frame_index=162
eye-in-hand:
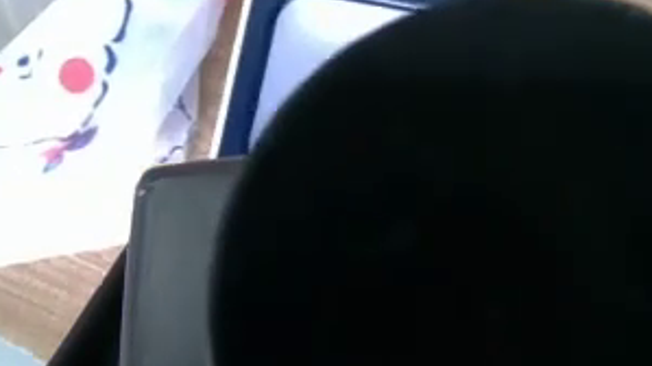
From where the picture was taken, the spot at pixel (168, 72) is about 292 millimetres away.
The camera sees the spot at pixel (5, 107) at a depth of 282 millimetres.
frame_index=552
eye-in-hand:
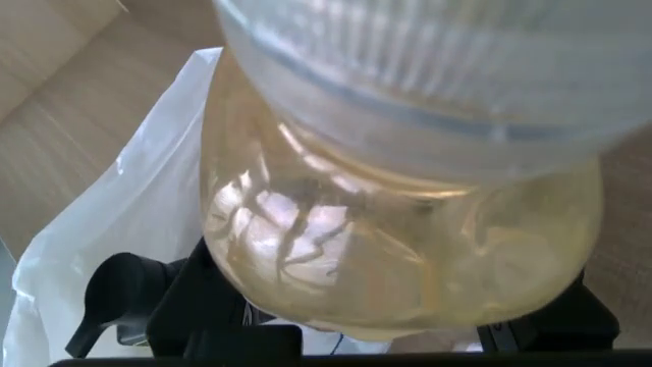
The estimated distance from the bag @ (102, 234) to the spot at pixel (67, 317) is 59 millimetres.
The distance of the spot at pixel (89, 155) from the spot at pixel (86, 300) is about 316 millimetres.
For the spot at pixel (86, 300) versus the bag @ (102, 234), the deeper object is the bag @ (102, 234).
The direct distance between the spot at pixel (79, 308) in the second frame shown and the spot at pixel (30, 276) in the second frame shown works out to 38 millimetres.
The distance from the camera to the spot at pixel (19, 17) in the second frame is 443 millimetres.
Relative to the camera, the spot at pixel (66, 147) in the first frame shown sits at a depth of 284 millimetres.
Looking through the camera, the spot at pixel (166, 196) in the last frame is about 277 millimetres away.
